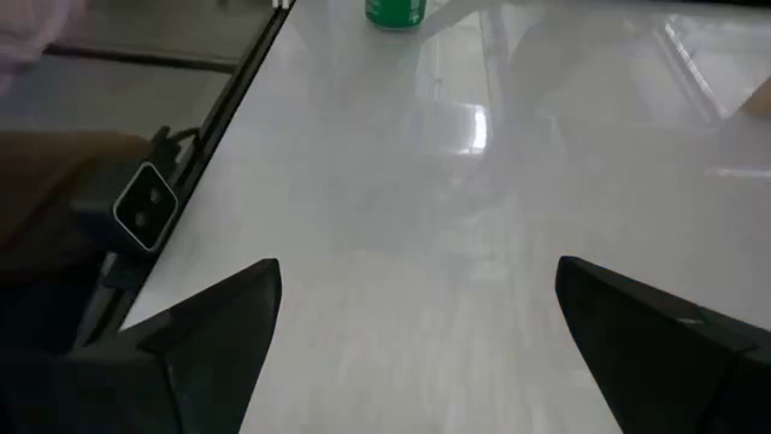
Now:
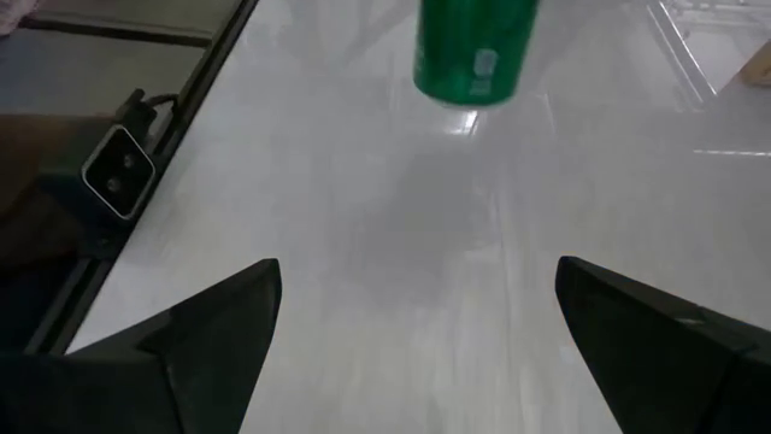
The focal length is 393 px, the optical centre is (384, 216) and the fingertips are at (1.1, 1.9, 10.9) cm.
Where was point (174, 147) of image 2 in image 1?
[195, 179]
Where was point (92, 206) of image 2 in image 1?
[120, 240]
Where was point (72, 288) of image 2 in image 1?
[101, 315]
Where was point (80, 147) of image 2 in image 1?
[111, 184]
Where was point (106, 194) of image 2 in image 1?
[134, 229]
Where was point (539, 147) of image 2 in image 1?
[545, 163]
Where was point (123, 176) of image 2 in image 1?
[149, 211]
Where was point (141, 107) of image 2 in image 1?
[167, 144]
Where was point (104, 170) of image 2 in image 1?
[132, 206]
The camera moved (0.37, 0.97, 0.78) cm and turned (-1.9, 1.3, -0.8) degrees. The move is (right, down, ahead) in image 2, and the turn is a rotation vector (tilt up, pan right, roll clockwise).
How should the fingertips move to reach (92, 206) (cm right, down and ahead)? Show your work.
In image 1: (120, 240)
Lens distortion: small
With the camera's turn undone = (120, 240) rotated by (1.9, -1.3, 0.8) degrees = (107, 223)
Parallax in y = 223 − 206 = 17 px
Pixels from centre = 223 − 216 = 7 px
Depth = (focal length × move down − pixels from centre × move ahead) ÷ parallax = (393 × 0.97 − 7 × 0.78) ÷ 17 = (381.21 − 5.46) ÷ 17 = 375.75 ÷ 17 = 22.1 cm
Right of the camera ≈ -16.7 cm
Down from the camera ≈ -0.6 cm
From the fingertips = (right, down, depth) − fingertips = (-16.7, -0.6, 22.1) − (1.1, 1.9, 10.9) = (-17.8, -2.5, 11.2) cm
If I closed now, would that point be between the fingertips? no
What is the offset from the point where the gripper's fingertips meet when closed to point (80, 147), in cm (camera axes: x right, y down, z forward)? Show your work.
In image 1: (111, 184)
Lens distortion: small
With the camera's turn undone = (111, 184) rotated by (1.9, -1.3, 0.8) degrees = (97, 166)
Parallax in y = 166 − 147 = 19 px
Pixels from centre = 166 − 216 = -50 px
Depth = (focal length × move down − pixels from centre × move ahead) ÷ parallax = (393 × 0.97 − (-50) × 0.78) ÷ 19 = (381.21 − (-39)) ÷ 19 = 420.21 ÷ 19 = 22.1 cm
Right of the camera ≈ -17.3 cm
Down from the camera ≈ -3.9 cm
From the fingertips = (right, down, depth) − fingertips = (-17.3, -3.9, 22.1) − (1.1, 1.9, 10.9) = (-18.4, -5.8, 11.2) cm
If I closed now, would that point be between the fingertips? no
